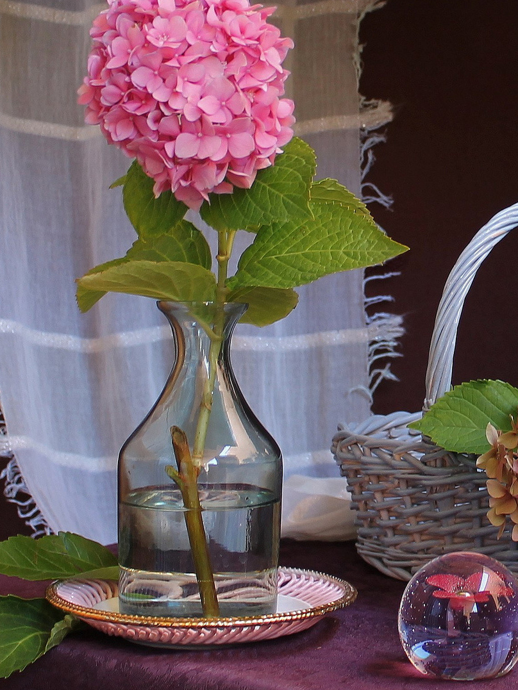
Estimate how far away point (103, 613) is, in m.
1.97
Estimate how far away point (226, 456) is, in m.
1.98
